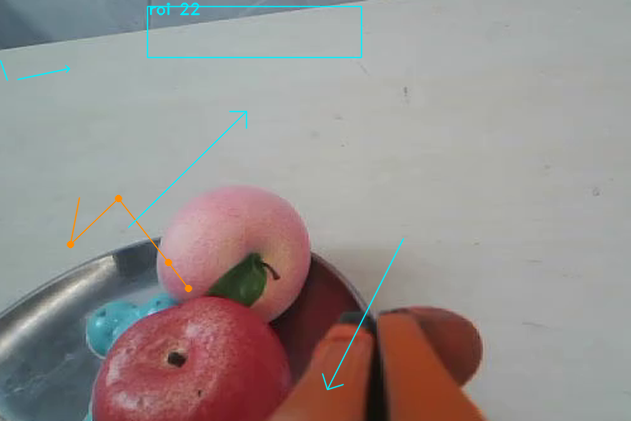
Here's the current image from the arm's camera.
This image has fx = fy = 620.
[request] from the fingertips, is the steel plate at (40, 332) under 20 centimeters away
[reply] nope
